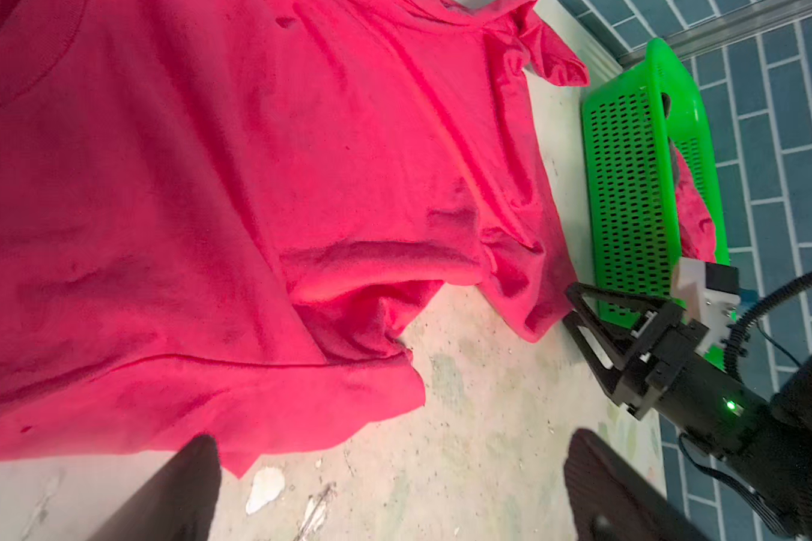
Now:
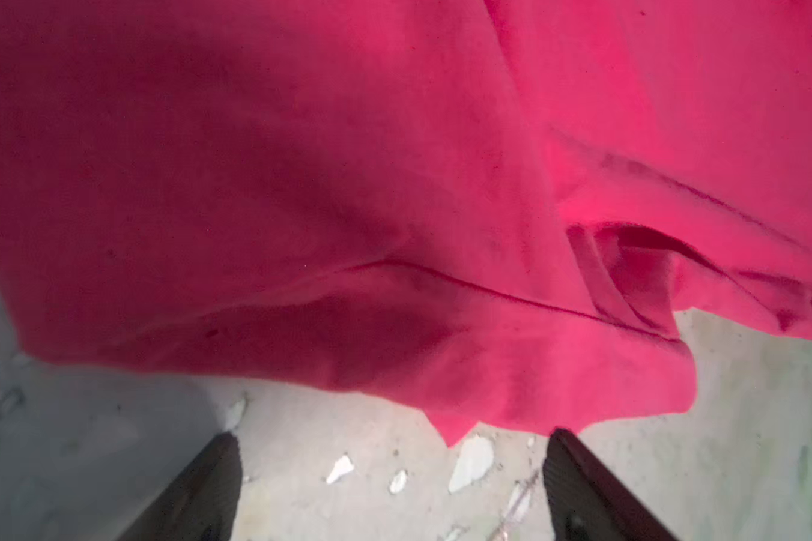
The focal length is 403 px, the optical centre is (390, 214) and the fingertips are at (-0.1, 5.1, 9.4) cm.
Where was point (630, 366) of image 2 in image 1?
[358, 388]
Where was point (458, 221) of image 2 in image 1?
[204, 321]
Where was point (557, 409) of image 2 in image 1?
[306, 433]
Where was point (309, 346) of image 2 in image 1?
[103, 425]
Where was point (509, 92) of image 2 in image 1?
[237, 230]
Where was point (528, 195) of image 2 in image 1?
[257, 294]
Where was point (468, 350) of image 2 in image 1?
[230, 404]
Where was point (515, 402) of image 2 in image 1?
[273, 434]
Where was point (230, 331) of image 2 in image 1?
[40, 425]
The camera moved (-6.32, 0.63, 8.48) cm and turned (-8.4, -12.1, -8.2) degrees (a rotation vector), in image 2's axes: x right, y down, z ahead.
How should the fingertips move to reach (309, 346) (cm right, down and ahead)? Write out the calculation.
Match in image 1: (103, 425)
Lens distortion: small
With the camera's turn undone = (103, 425) rotated by (8.4, 12.1, 8.2) degrees = (209, 306)
Shift in x = 209 - 309 = -100 px
Pixels from centre = 209 - 390 = -181 px
Depth = (focal length · move right - pixels from centre · move ahead) / shift = (403 · (-6.32) - (-181) · 8.48) / (-100) = (-2546.96 - (-1534.88)) / (-100) = -1012.08 / (-100) = 10.1 cm
Right of the camera ≈ -2.0 cm
Down from the camera ≈ 3.1 cm
Offset = (right, down, depth) - fingertips = (-2.0, 3.1, 10.1) - (-0.1, 5.1, 9.4) = (-1.9, -2.0, 0.7) cm
Would closing now pinch that exact spot? no
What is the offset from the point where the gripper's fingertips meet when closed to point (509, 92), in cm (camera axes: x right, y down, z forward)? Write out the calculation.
Match in image 1: (237, 230)
Lens distortion: small
With the camera's turn undone = (237, 230) rotated by (8.4, 12.1, 8.2) degrees = (331, 156)
Shift in x = 331 - 509 = -178 px
Pixels from centre = 331 - 390 = -59 px
Depth = (focal length · move right - pixels from centre · move ahead) / shift = (403 · (-6.32) - (-59) · 8.48) / (-178) = (-2546.96 - (-500.32)) / (-178) = -2046.64 / (-178) = 11.5 cm
Right of the camera ≈ 3.4 cm
Down from the camera ≈ -3.3 cm
Offset = (right, down, depth) - fingertips = (3.4, -3.3, 11.5) - (-0.1, 5.1, 9.4) = (3.5, -8.4, 2.1) cm
Would closing now pinch that exact spot? no
